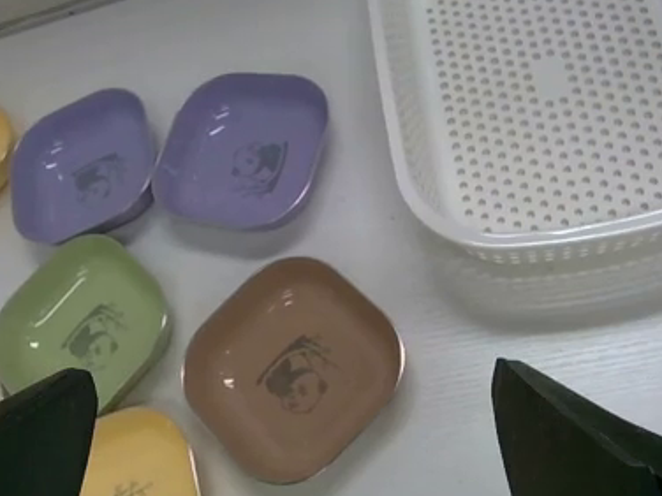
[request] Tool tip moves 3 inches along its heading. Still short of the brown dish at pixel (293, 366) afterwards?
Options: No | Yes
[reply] Yes
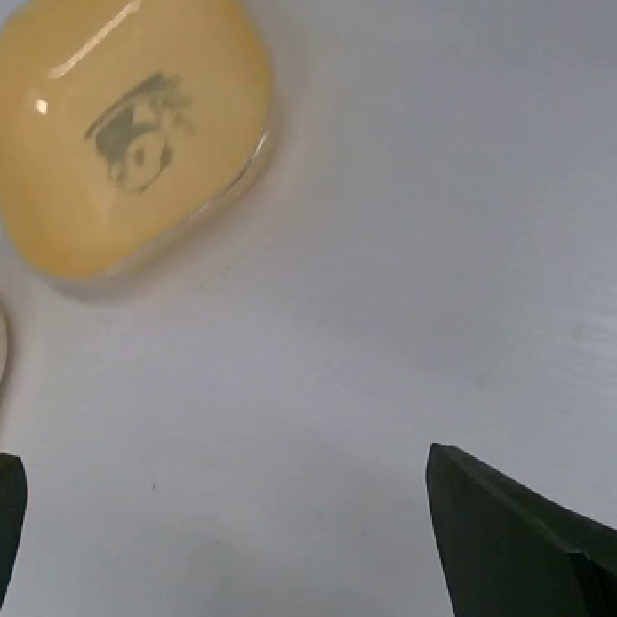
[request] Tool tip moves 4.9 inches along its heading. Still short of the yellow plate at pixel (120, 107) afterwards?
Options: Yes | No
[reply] Yes
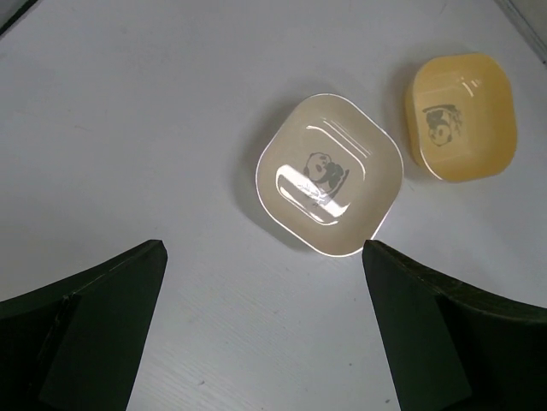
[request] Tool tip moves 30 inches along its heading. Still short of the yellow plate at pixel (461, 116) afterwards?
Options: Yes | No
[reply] No
